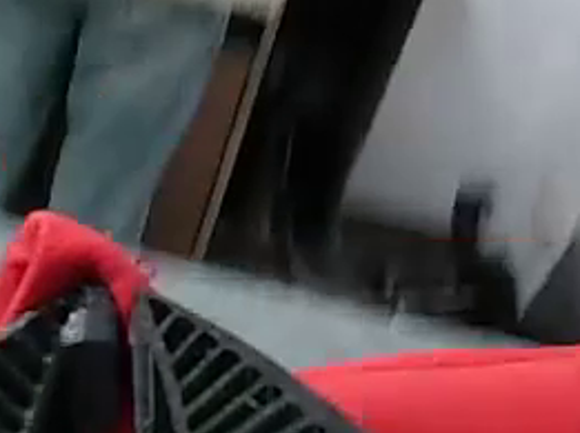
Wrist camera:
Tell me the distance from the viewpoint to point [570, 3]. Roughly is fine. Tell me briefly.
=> I'd say 1.8 m.
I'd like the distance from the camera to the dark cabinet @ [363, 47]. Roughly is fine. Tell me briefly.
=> 1.7 m from the camera.
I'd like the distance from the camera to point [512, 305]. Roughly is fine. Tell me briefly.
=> Roughly 1.8 m.
